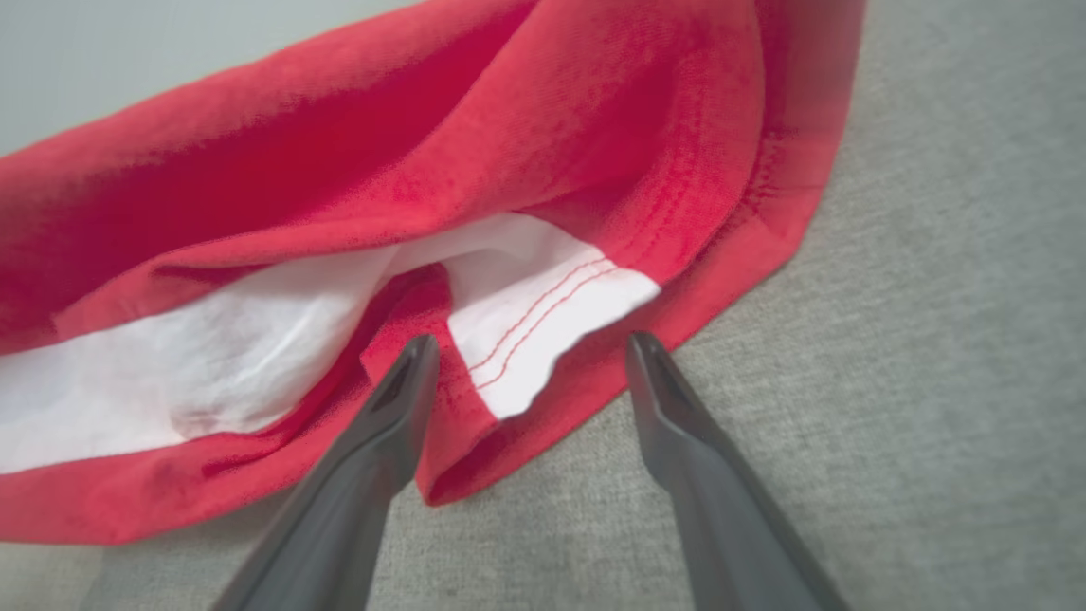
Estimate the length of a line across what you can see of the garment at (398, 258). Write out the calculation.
Actual size ≈ 10.6 cm
Endpoints: (318, 37), (482, 487)
Size in pixels = sqrt((482 - 318)^2 + (487 - 37)^2) = 479 px
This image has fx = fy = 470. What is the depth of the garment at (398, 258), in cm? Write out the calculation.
Depth = focal length * actual size / size in pixels = 470 * 10.6 / 479 = 10.4 cm
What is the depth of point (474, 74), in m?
0.104
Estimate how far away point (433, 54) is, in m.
0.099
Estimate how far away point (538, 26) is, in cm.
9.3
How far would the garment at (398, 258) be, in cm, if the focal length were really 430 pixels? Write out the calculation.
Depth = focal length * actual size / size in pixels = 430 * 10.6 / 479 = 9.5 cm
